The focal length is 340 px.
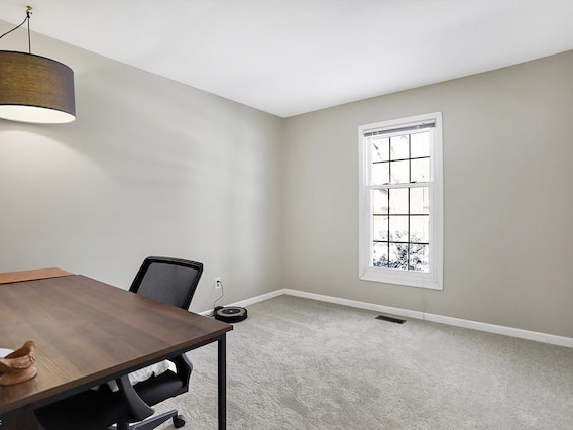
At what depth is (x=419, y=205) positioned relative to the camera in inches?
151

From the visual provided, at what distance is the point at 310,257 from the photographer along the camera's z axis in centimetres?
470

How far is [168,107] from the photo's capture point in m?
3.55

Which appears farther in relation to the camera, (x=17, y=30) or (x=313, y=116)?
(x=313, y=116)

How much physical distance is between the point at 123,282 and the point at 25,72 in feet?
5.98

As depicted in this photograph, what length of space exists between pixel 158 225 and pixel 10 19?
6.29 ft

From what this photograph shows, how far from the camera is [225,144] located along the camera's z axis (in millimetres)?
4127

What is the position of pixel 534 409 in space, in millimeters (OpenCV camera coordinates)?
(1482, 1162, 2029)

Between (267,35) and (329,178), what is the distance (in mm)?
2144

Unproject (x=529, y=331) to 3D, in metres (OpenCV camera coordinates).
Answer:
(2.21, 1.06, 3.09)

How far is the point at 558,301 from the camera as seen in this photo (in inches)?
116

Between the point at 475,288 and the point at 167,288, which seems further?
the point at 475,288

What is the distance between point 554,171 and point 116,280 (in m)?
4.00

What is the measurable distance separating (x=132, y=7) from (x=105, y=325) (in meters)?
2.11

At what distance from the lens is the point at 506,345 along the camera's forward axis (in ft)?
9.69

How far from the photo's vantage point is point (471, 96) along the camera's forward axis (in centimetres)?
340

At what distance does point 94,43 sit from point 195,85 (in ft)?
3.48

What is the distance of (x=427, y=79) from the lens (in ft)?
11.5

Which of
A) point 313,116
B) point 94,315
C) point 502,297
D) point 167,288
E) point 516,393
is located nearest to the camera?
point 94,315

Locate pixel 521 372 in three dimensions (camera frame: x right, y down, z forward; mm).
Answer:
(1705, 1147, 2466)

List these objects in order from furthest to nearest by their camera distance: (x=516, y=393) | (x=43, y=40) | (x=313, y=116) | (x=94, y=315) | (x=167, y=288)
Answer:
(x=313, y=116)
(x=43, y=40)
(x=516, y=393)
(x=167, y=288)
(x=94, y=315)

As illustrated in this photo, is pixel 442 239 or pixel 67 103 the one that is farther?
pixel 442 239

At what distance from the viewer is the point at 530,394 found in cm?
219
